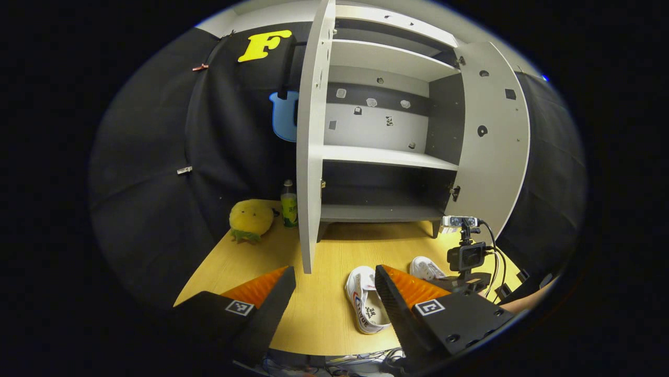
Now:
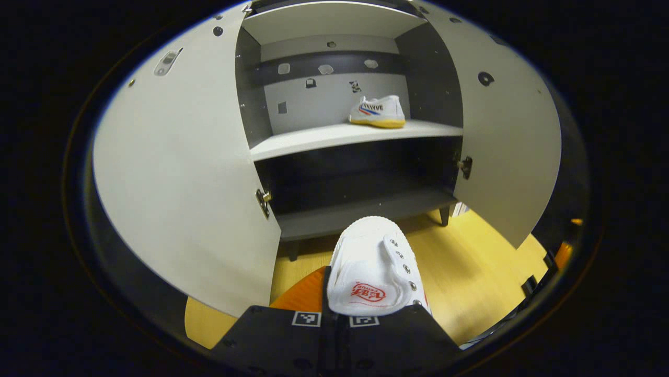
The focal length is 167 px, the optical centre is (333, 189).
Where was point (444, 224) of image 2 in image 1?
[434, 237]
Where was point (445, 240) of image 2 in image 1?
[433, 247]
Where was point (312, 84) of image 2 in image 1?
[359, 112]
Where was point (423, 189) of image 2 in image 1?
[422, 205]
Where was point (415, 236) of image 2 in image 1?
[412, 241]
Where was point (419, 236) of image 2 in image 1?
[415, 241]
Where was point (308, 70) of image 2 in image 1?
[358, 99]
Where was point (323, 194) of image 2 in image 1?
[349, 196]
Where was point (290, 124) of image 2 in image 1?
[336, 139]
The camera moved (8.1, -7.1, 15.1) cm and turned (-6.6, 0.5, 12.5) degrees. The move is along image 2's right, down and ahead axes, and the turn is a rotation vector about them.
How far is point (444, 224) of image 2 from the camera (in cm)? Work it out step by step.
Match in image 1: (434, 237)
Lens distortion: too large to triangulate
Depth by eye ≈ 42.1 cm
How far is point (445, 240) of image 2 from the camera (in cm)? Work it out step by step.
Match in image 1: (433, 247)
Lens distortion: too large to triangulate
Depth by eye ≈ 38.1 cm
